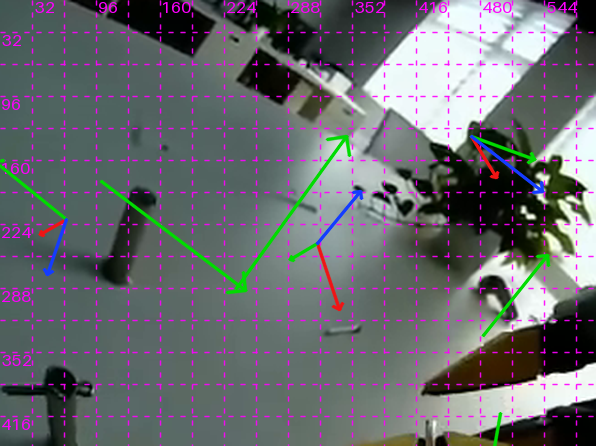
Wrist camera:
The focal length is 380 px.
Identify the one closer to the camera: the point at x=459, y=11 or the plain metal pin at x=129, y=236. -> The plain metal pin at x=129, y=236
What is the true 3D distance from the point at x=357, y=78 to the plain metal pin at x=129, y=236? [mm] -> 4491 mm
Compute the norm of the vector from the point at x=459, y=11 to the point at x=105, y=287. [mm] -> 4398 mm
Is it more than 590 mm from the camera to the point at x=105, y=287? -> No
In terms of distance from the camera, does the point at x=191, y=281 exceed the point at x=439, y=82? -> No
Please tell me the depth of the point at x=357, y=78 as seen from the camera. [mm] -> 4320 mm
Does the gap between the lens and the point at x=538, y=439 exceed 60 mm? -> Yes
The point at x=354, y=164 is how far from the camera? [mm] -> 1067 mm
